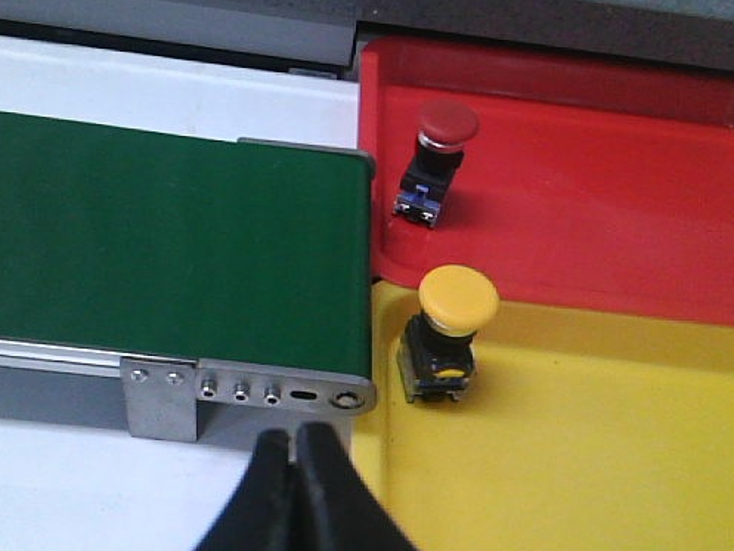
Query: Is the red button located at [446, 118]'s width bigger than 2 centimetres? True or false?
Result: true
